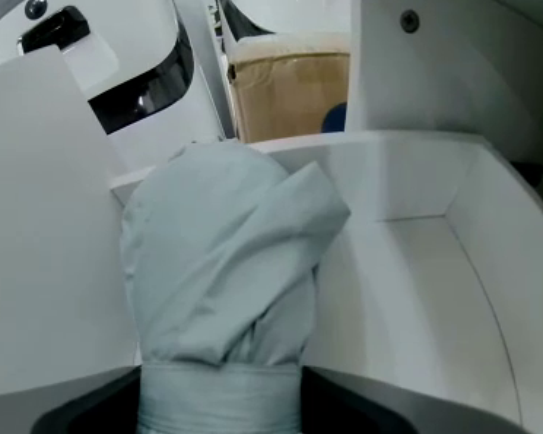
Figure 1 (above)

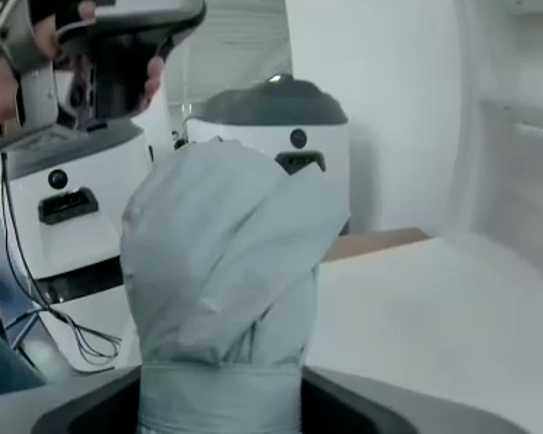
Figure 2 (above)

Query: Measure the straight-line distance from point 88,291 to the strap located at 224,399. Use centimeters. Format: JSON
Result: {"answer_cm": 68.2}
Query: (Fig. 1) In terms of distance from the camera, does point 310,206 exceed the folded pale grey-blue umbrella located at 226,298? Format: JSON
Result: {"answer": true}
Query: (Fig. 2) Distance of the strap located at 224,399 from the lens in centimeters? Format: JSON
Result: {"answer_cm": 6.0}
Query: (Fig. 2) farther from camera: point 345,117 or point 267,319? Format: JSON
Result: {"answer": "point 345,117"}
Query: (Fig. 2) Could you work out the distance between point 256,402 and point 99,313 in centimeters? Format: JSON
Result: {"answer_cm": 71.4}
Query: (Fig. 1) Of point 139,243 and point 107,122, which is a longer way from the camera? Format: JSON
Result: {"answer": "point 107,122"}
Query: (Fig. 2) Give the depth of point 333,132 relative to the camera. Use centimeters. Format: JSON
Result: {"answer_cm": 65.4}
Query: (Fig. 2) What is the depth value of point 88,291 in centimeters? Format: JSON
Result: {"answer_cm": 48.0}
